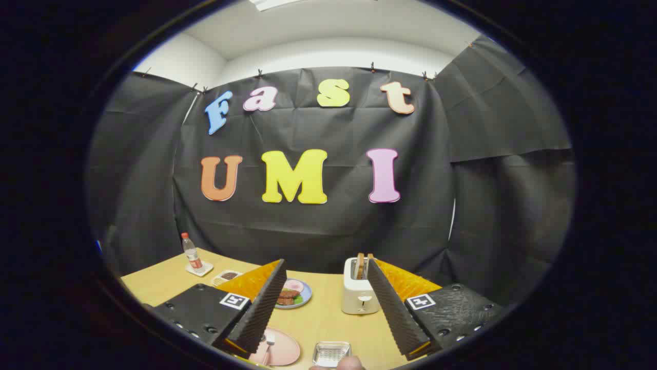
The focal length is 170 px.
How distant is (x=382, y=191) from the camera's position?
31.64 inches

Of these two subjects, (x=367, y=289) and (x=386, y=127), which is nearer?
(x=367, y=289)

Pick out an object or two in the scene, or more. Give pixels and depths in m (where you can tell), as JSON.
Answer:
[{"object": "small dish", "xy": [226, 277], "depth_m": 0.487}, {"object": "bottle", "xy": [191, 252]}, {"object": "metal wire cutlery holder", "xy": [331, 353]}, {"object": "pink plate", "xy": [285, 352]}, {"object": "wooden table", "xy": [323, 321]}, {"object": "white toaster", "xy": [358, 293], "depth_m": 0.352}]

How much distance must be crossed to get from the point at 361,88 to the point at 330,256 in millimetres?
1138

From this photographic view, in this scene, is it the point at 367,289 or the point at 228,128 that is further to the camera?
the point at 228,128

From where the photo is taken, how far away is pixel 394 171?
2.641ft

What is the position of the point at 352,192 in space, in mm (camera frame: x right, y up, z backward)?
(94, -26, -811)

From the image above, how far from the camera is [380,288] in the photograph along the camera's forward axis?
3.93 inches

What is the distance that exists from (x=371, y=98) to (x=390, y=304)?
41.36 inches

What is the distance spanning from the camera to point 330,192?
2.675 feet

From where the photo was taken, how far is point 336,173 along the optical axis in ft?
2.690

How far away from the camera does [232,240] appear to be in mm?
785

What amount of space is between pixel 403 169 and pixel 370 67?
88.3cm

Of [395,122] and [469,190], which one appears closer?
[469,190]

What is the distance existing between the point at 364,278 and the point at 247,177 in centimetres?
77.8

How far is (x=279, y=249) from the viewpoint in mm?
790

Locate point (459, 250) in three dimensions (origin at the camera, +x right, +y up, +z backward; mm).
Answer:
(676, -378, -623)

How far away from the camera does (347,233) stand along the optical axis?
0.798 m
